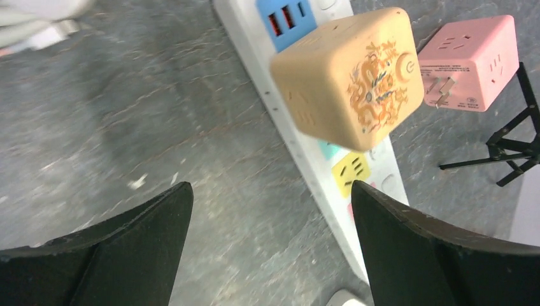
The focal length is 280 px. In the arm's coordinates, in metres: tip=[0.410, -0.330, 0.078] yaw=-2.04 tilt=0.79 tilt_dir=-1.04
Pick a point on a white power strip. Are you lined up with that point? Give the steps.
White power strip: at (318, 156)
Going straight down, the gripper lands at: (231, 162)
Gap right in the picture ≈ 0.056 m
Gap up in the picture ≈ 0.004 m
Picture right, in the arm's axes = (cos(yaw), sin(yaw)) = (cos(-2.04), sin(-2.04)) = (-0.452, -0.892)
Picture up, in the arm's axes = (-sin(yaw), cos(yaw)) = (0.892, -0.452)
Move = gap right × picture right + gap up × picture up = 0.056 × (-0.452, -0.892) + 0.004 × (0.892, -0.452) = (-0.022, -0.052) m
Goal = tip + move = (0.410, -0.330) + (-0.022, -0.052) = (0.388, -0.382) m
Length of the move = √((-0.022)² + (-0.052)²) = 0.056 m
Lined up (within 0.02 m)? 0.056 ≥ 0.02, so no
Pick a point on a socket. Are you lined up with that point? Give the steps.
Socket: at (467, 57)
Going straight down, the gripper lands at: (231, 162)
Gap right in the picture ≈ 0.187 m
Gap up in the picture ≈ 0.076 m
Picture right, in the arm's axes = (cos(yaw), sin(yaw)) = (cos(-2.04), sin(-2.04)) = (-0.452, -0.892)
Picture up, in the arm's axes = (-sin(yaw), cos(yaw)) = (0.892, -0.452)
Move = gap right × picture right + gap up × picture up = 0.187 × (-0.452, -0.892) + 0.076 × (0.892, -0.452) = (-0.017, -0.201) m
Goal = tip + move = (0.410, -0.330) + (-0.017, -0.201) = (0.393, -0.531) m
Length of the move = √((-0.017)² + (-0.201)²) = 0.202 m
Lined up (within 0.02 m)? 0.202 ≥ 0.02, so no
